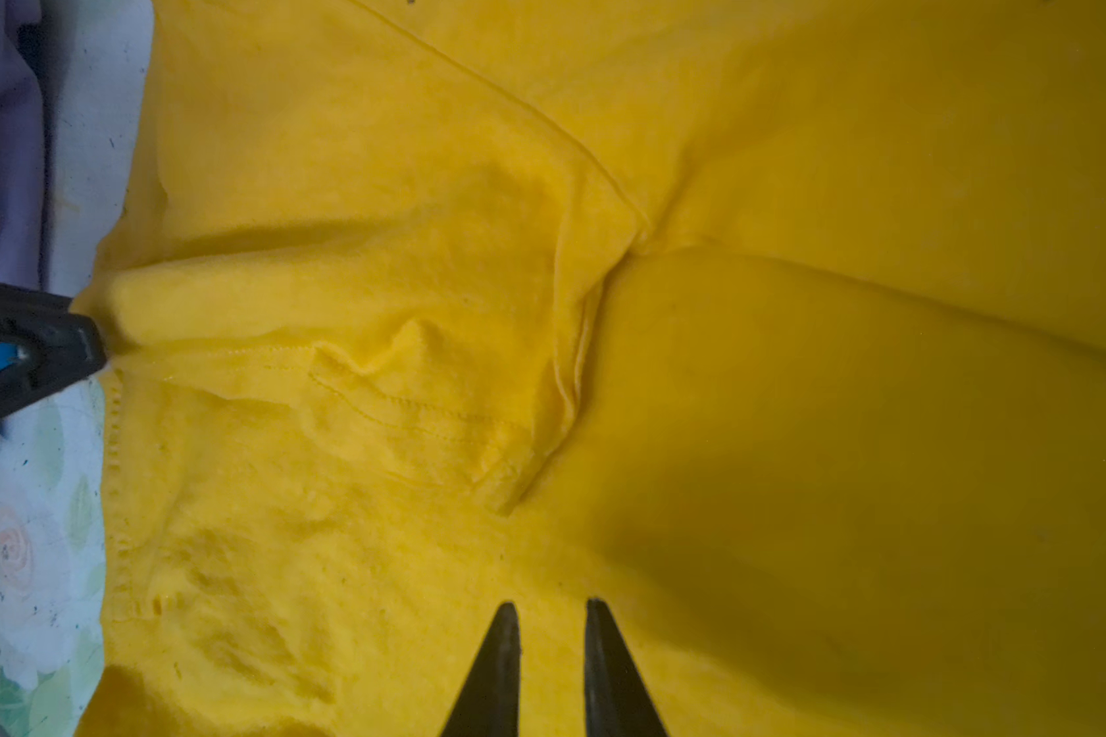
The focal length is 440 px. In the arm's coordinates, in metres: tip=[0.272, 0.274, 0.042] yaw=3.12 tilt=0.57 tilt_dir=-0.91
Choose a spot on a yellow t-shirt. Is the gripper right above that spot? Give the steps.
Yellow t-shirt: at (863, 494)
Where the gripper would land: (585, 569)
Offset right in the image ≈ 0.063 m
Offset up in the image ≈ 0.025 m
Image right, in the arm's axes = (cos(yaw), sin(yaw)) = (cos(3.12), sin(3.12)) = (-1.000, 0.022)
Image up, in the arm's axes = (-sin(yaw), cos(yaw)) = (-0.022, -1.000)
Move = offset right · image right + offset up · image up = 0.063 · (-1.000, 0.022) + 0.025 · (-0.022, -1.000) = (-0.064, -0.024) m
Goal = tip + move = (0.272, 0.274) + (-0.064, -0.024) = (0.208, 0.250) m
Distance to move = √((-0.064)² + (-0.024)²) = 0.068 m
Lined up (within 0.02 m)? 0.068 ≥ 0.02, so no
